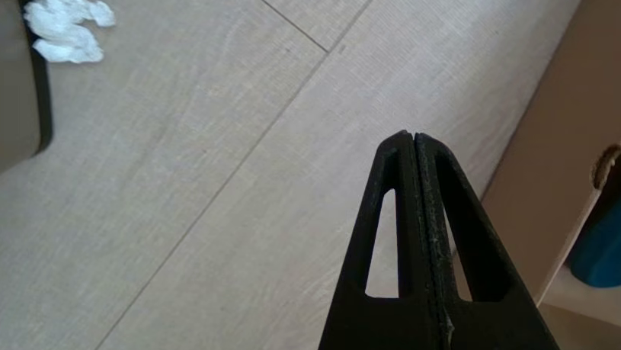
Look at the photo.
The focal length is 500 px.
The point at (440,11) — depth in cm?
About 35.3 centimeters.

From where this photo was taken, how far away is the point at (92,135) in cm?
About 41.8 centimeters.

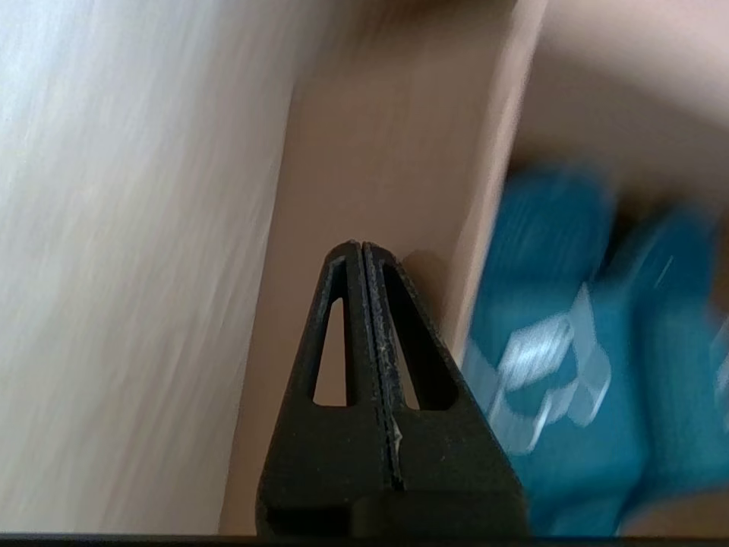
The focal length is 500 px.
The point at (122,368) — depth in cm?
About 19.9 centimeters.

From where this photo was taken, how far away is the point at (187,330) in cm?
About 21.0 centimeters.

